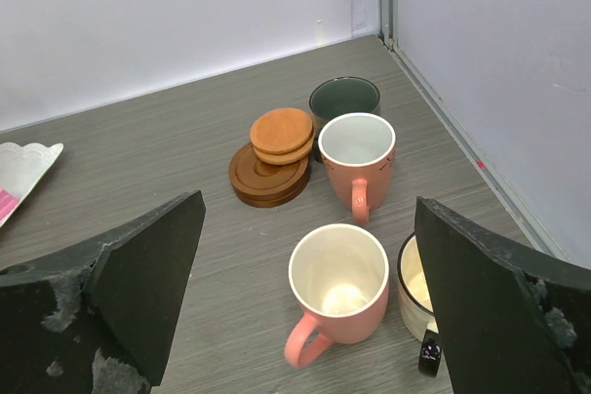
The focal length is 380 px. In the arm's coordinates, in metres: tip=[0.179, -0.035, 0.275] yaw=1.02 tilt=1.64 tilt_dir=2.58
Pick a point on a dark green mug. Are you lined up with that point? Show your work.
Dark green mug: pixel (341, 96)
Going straight down, the gripper lands at: (362, 385)
Offset right in the image: about 0.006 m, ignoring height (the point only appears left of the landing spot because of the viewpoint)
Offset up in the image: about 0.326 m
Image right, in the arm's axes = (cos(yaw), sin(yaw)) = (cos(1.02), sin(1.02)) = (0.523, 0.852)
Image up, in the arm's axes = (-sin(yaw), cos(yaw)) = (-0.852, 0.523)
Move = offset right * image right + offset up * image up = 0.006 * (0.523, 0.852) + 0.326 * (-0.852, 0.523) = (-0.275, 0.176) m
Target = tip + move = (0.179, -0.035) + (-0.275, 0.176) = (-0.096, 0.141) m
Distance to move = sqrt((-0.275)^2 + 0.176^2) = 0.326 m
Lined up (within 0.02 m)? 0.326 >= 0.02, so no
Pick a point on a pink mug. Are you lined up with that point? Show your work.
Pink mug: pixel (338, 262)
Going straight down, the gripper lands at: (362, 385)
Offset right in the image: about -0.010 m
Offset up in the image: about 0.089 m
Image right, in the arm's axes = (cos(yaw), sin(yaw)) = (cos(1.02), sin(1.02)) = (0.523, 0.852)
Image up, in the arm's axes = (-sin(yaw), cos(yaw)) = (-0.852, 0.523)
Move = offset right * image right + offset up * image up = -0.010 * (0.523, 0.852) + 0.089 * (-0.852, 0.523) = (-0.081, 0.038) m
Target = tip + move = (0.179, -0.035) + (-0.081, 0.038) = (0.098, 0.003) m
Distance to move = sqrt((-0.081)^2 + 0.038^2) = 0.089 m
Lined up (within 0.02 m)? 0.089 >= 0.02, so no
